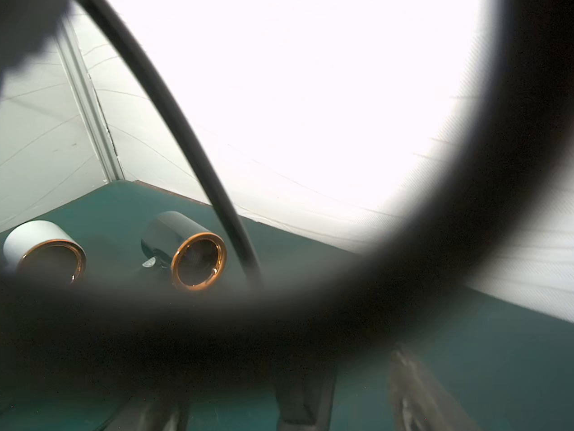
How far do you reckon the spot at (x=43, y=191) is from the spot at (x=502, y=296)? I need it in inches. Approx. 34.4 in
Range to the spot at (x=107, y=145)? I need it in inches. Approx. 30.1 in
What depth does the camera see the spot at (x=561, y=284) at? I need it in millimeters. Approx. 329 mm
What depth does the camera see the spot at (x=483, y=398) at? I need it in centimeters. Approx. 27.5 cm
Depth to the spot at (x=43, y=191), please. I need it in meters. Approx. 0.682 m
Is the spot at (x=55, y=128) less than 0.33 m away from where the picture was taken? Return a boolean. False
